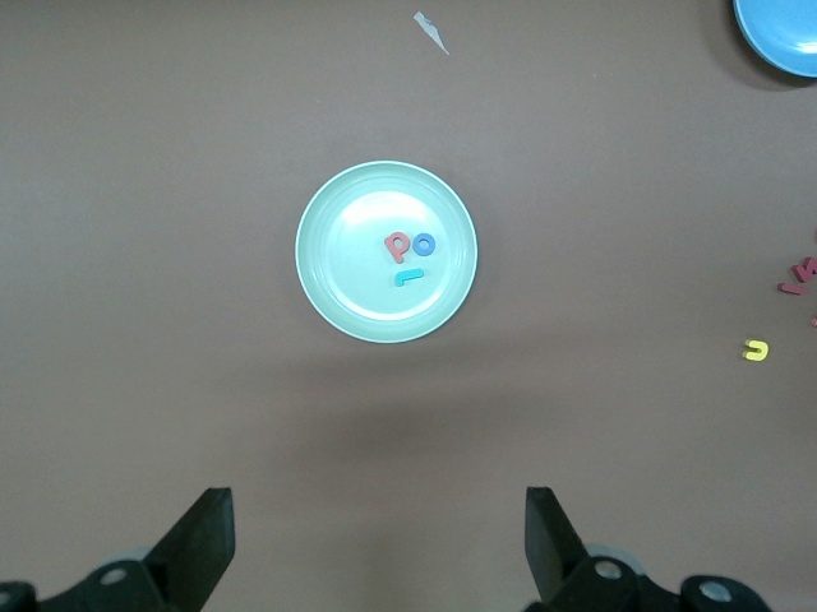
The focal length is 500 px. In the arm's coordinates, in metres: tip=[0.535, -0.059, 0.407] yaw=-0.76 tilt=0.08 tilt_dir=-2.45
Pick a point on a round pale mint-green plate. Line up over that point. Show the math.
Round pale mint-green plate: at (332, 279)
Going straight down, the gripper lands at: (406, 305)
Gap right in the image ≈ -0.083 m
Gap up in the image ≈ 0.032 m
Image right, in the arm's axes = (cos(yaw), sin(yaw)) = (cos(-0.76), sin(-0.76)) = (0.725, -0.689)
Image up, in the arm's axes = (-sin(yaw), cos(yaw)) = (0.689, 0.725)
Move = gap right × image right + gap up × image up = -0.083 × (0.725, -0.689) + 0.032 × (0.689, 0.725) = (-0.038, 0.080) m
Target = tip + move = (0.535, -0.059) + (-0.038, 0.080) = (0.497, 0.021) m
Length of the move = √((-0.038)² + 0.080²) = 0.089 m
Lined up to begin with (within 0.02 m)? 0.089 ≥ 0.02, so no
